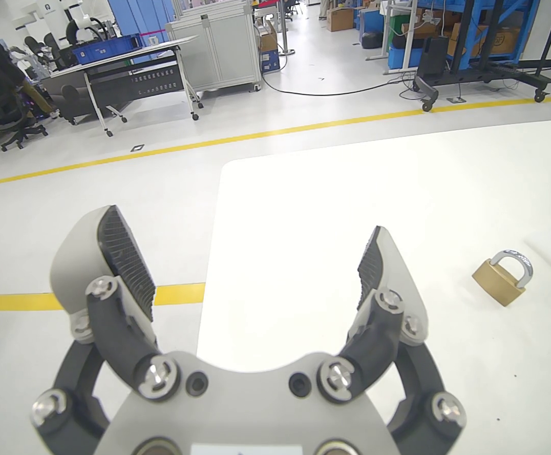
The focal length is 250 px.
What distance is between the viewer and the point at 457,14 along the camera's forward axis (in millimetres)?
2326

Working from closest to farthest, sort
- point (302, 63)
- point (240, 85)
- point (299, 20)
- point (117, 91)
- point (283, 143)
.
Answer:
point (283, 143), point (117, 91), point (240, 85), point (302, 63), point (299, 20)

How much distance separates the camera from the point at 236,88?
311.3 centimetres

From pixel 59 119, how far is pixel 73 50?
6.524 ft

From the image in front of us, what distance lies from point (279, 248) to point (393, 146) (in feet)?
1.070

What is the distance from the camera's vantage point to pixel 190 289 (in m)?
1.171

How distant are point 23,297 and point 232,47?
2.999 meters

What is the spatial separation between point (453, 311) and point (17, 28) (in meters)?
5.272

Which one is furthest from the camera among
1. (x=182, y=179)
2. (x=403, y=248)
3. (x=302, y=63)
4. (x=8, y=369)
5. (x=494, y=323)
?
(x=302, y=63)

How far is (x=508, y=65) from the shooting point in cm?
207.5

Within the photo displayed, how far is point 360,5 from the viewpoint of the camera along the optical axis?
15.485 feet

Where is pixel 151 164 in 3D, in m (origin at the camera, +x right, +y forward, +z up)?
(-1.087, 2.028, 0.551)

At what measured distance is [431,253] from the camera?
13.04 inches

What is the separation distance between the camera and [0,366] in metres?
0.960

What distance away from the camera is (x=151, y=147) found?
226.4 centimetres

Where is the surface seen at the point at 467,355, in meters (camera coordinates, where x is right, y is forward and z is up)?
(0.191, 0.253, -0.127)

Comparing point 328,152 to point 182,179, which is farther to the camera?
point 182,179

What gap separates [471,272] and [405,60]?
331.7cm

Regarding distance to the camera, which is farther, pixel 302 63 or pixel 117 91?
pixel 302 63

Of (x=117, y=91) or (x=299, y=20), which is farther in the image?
(x=299, y=20)

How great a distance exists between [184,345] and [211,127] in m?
2.058

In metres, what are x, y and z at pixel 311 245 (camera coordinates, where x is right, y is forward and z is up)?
(0.051, 0.357, -0.026)

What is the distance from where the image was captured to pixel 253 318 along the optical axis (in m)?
0.296
